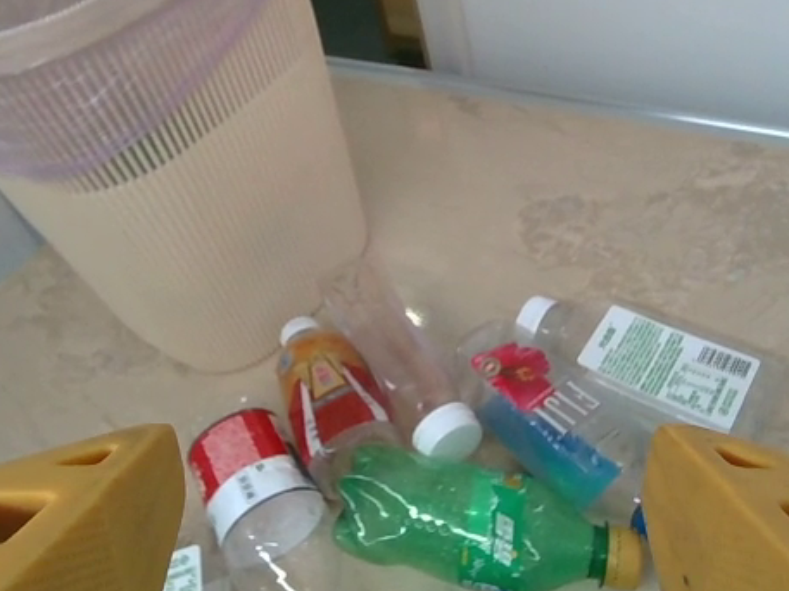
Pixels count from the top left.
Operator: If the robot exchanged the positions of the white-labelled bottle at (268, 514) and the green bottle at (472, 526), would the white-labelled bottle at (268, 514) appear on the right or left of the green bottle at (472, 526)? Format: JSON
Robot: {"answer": "right"}
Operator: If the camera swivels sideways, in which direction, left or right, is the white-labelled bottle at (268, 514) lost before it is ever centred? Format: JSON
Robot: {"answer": "right"}
